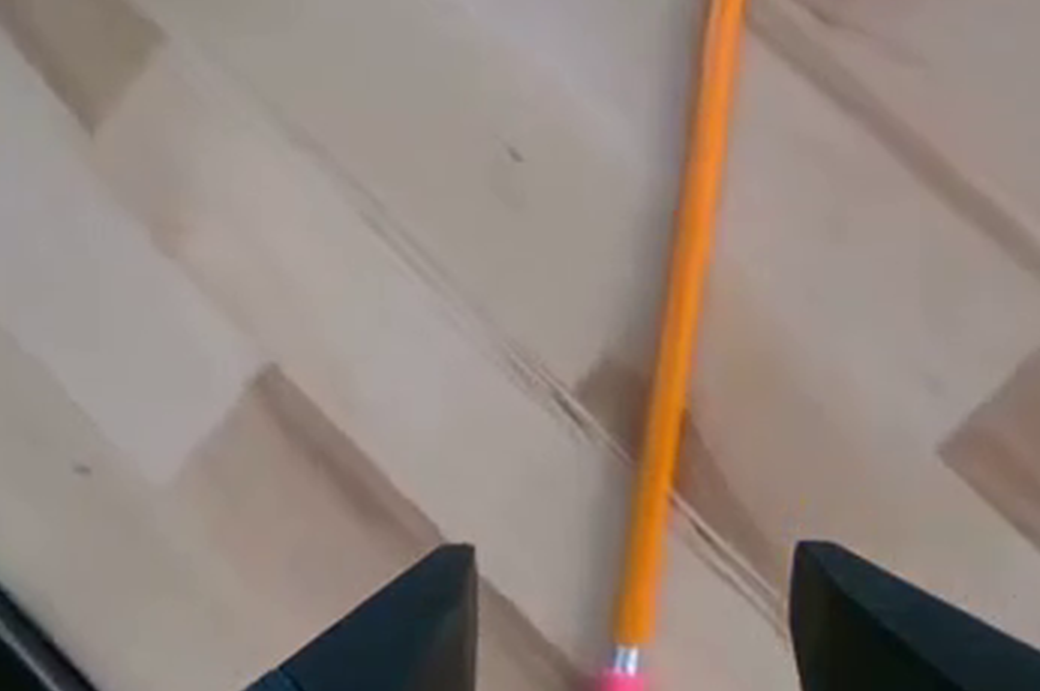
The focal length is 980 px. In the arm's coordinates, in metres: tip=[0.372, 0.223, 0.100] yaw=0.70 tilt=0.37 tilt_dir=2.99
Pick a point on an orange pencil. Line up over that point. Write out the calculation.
Orange pencil: at (677, 325)
Where the gripper would land: (725, 468)
Offset right in the picture ≈ -0.010 m
Offset up in the picture ≈ 0.030 m
Picture right, in the arm's axes = (cos(yaw), sin(yaw)) = (cos(0.70), sin(0.70)) = (0.765, 0.644)
Picture up, in the arm's axes = (-sin(yaw), cos(yaw)) = (-0.644, 0.765)
Move = offset right · picture right + offset up · picture up = -0.010 · (0.765, 0.644) + 0.030 · (-0.644, 0.765) = (-0.027, 0.017) m
New position = tip + move = (0.372, 0.223) + (-0.027, 0.017) = (0.345, 0.240) m
Length of the move = √((-0.027)² + 0.017²) = 0.032 m
Lined up to begin with (within 0.02 m)? 0.032 ≥ 0.02, so no
